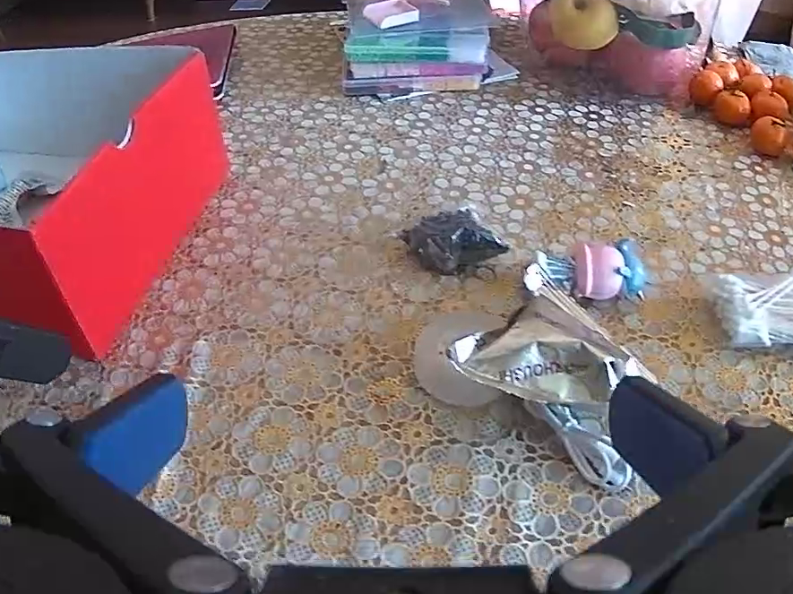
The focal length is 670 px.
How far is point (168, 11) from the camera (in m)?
2.160
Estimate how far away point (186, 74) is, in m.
0.445
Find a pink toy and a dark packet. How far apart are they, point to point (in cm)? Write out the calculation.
Pink toy: at (599, 271), depth ≈ 38.6 cm
Dark packet: at (452, 238), depth ≈ 41.3 cm
Gap across the image ≈ 8.9 cm
Depth gap = 41.3 - 38.6 = 2.7 cm
Distance = sqrt(gap across the image^2 + depth gap^2) = sqrt(8.9^2 + 2.7^2) = 9.3 cm
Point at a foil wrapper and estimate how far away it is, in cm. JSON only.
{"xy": [542, 365], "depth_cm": 31.6}
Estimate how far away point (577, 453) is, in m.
0.315
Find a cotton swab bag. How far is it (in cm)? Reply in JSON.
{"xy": [778, 311], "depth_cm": 35.7}
